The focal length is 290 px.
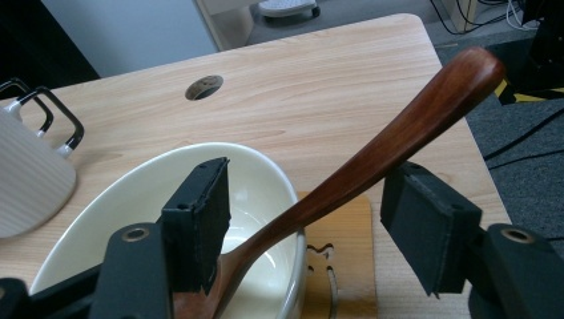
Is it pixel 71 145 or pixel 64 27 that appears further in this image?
pixel 64 27

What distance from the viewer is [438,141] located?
198mm

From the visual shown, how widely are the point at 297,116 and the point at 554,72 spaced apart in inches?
45.21

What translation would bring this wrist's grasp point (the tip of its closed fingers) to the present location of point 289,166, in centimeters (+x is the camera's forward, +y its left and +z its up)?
(10.9, 0.3, 0.1)

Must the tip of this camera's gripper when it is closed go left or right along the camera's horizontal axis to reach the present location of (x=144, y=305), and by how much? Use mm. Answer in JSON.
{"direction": "left", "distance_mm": 32}

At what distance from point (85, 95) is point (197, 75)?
202 mm

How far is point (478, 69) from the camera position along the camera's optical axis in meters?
0.068

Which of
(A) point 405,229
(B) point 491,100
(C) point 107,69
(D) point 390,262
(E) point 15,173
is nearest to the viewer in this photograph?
(A) point 405,229

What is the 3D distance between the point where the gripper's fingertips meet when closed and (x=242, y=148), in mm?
44

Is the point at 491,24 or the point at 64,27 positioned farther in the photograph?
the point at 64,27

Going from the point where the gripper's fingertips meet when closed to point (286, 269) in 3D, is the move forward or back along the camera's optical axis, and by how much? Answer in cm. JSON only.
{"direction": "forward", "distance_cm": 4.0}

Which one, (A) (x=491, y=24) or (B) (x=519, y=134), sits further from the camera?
(A) (x=491, y=24)

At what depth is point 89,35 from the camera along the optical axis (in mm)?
1533

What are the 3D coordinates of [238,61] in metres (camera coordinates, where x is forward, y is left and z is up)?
(0.364, 0.053, 0.123)

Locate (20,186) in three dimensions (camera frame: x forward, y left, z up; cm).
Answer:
(23.4, 21.3, -2.2)

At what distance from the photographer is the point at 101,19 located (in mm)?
1457

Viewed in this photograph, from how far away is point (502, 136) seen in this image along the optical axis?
88.0cm

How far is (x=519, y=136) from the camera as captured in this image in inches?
33.99

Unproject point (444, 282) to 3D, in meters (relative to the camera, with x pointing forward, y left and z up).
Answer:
(0.069, -0.040, -0.030)

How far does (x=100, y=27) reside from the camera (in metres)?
1.492

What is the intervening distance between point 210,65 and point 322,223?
0.285 metres

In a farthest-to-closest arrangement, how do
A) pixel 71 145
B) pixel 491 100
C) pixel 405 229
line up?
1. pixel 491 100
2. pixel 71 145
3. pixel 405 229

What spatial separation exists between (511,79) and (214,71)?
1.086m

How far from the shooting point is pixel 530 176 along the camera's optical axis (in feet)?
2.549

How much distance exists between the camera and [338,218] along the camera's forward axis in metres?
0.178

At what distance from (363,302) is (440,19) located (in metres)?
1.579
